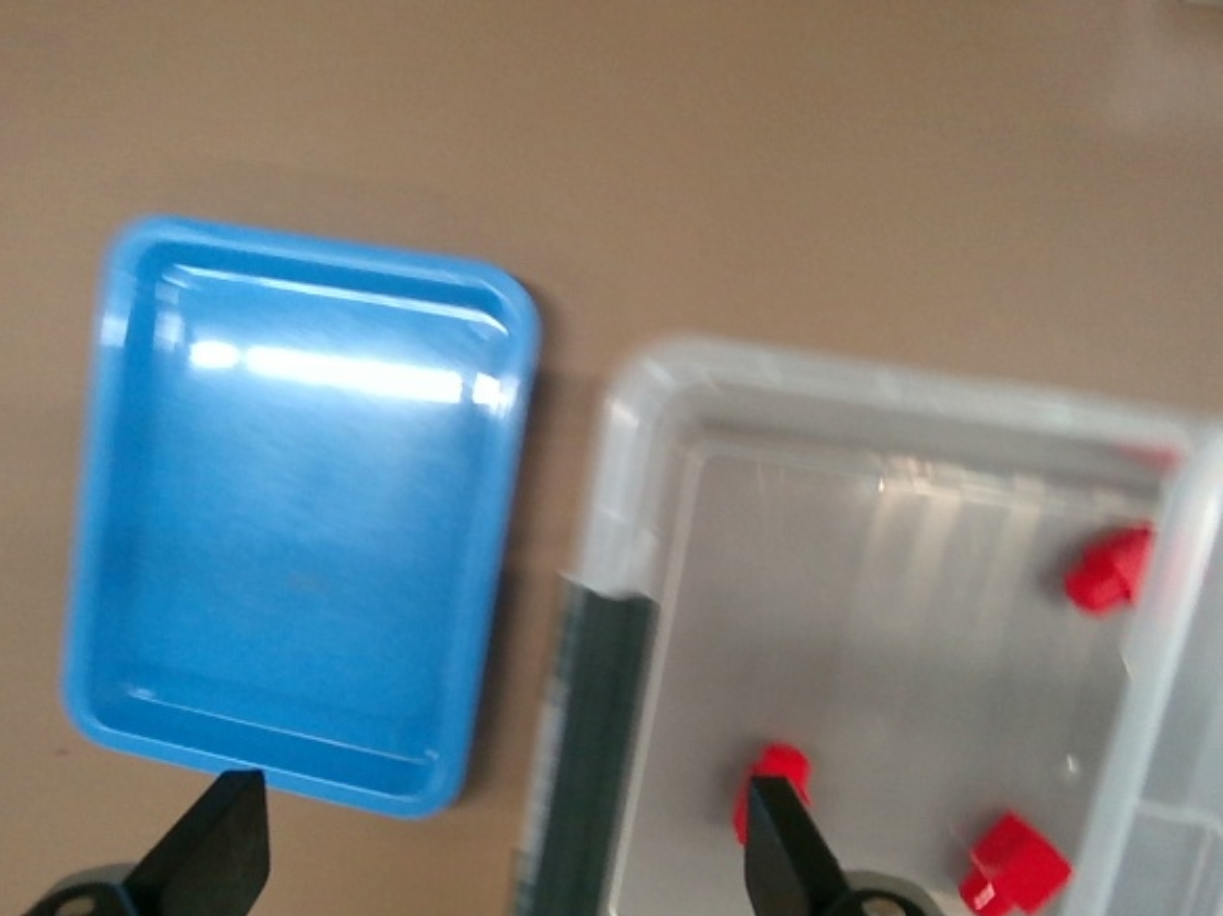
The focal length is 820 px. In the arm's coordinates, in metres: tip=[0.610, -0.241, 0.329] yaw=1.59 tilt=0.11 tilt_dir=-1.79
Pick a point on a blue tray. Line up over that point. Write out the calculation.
Blue tray: pixel (309, 404)
Going straight down, the gripper lands at: (574, 648)
Gap right in the image ≈ -0.178 m
Gap up in the image ≈ 0.112 m
Image right, in the arm's axes = (cos(yaw), sin(yaw)) = (cos(1.59), sin(1.59)) = (-0.019, 1.000)
Image up, in the arm's axes = (-sin(yaw), cos(yaw)) = (-1.000, -0.019)
Move = gap right · image right + gap up · image up = -0.178 · (-0.019, 1.000) + 0.112 · (-1.000, -0.019) = (-0.109, -0.180) m
New position = tip + move = (0.610, -0.241) + (-0.109, -0.180) = (0.501, -0.421) m
Distance to move = √((-0.109)² + (-0.180)²) = 0.210 m
Lined up before moving (within 0.02 m)? 0.210 ≥ 0.02, so no
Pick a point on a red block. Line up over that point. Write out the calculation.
Red block: pixel (1020, 870)
Going straight down, the gripper lands at: (574, 648)
Gap right in the image ≈ 0.232 m
Gap up in the image ≈ -0.158 m
Image right, in the arm's axes = (cos(yaw), sin(yaw)) = (cos(1.59), sin(1.59)) = (-0.019, 1.000)
Image up, in the arm's axes = (-sin(yaw), cos(yaw)) = (-1.000, -0.019)
Move = gap right · image right + gap up · image up = 0.232 · (-0.019, 1.000) + (-0.158) · (-1.000, -0.019) = (0.154, 0.235) m
New position = tip + move = (0.610, -0.241) + (0.154, 0.235) = (0.764, -0.006) m
Distance to move = √(0.154² + 0.235²) = 0.281 m
Lined up before moving (within 0.02 m)? 0.281 ≥ 0.02, so no
